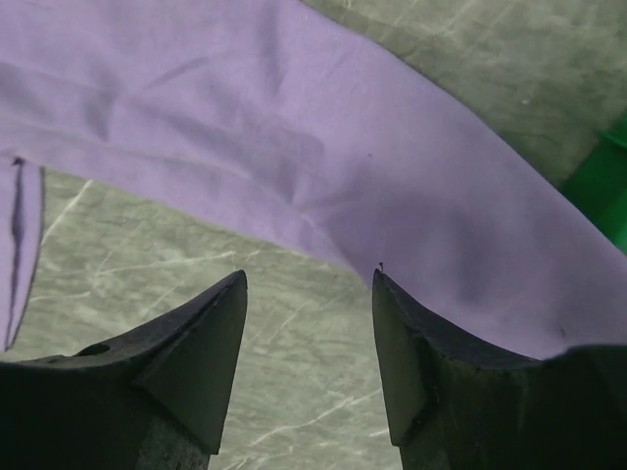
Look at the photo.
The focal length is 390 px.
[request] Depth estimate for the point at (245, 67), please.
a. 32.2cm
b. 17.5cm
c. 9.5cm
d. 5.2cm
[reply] b.
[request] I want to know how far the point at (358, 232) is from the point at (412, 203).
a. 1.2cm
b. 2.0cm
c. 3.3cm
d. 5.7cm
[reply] c.
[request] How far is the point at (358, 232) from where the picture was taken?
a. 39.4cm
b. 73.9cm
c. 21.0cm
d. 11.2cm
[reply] c.
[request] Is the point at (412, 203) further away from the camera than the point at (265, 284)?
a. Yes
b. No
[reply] b.
